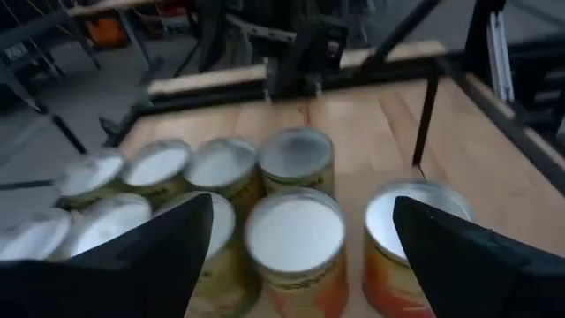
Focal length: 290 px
> How far into the scene is the spot at pixel x=473, y=166, counting from the camera, in centimeters?
approximately 39.9 cm
> Work out how far the spot at pixel x=282, y=304 is from the spot at pixel x=486, y=61. Measure in centimeters.
approximately 60.1 cm
> Compute the depth of the spot at pixel x=180, y=210 in camera coordinates. Measure in centimeters.
approximately 8.8 cm
> Depth order question: does the spot at pixel x=366, y=185 come after the spot at pixel x=282, y=304 going away from the camera? Yes or no?
yes
> What's the z-distance of the spot at pixel x=279, y=241 from the camera, in centimeters?
approximately 19.1 cm
> Next: the spot at pixel x=486, y=61 or the spot at pixel x=335, y=56, which is closer to the camera?
the spot at pixel x=335, y=56
